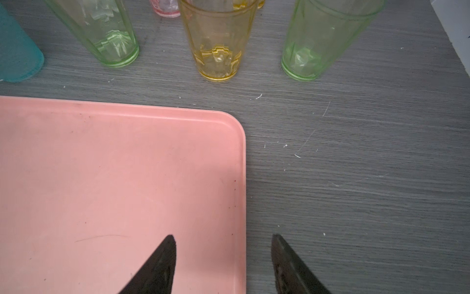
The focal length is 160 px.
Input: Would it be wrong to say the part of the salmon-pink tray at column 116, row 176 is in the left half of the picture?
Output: no
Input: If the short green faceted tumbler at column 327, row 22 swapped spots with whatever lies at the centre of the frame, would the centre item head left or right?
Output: right
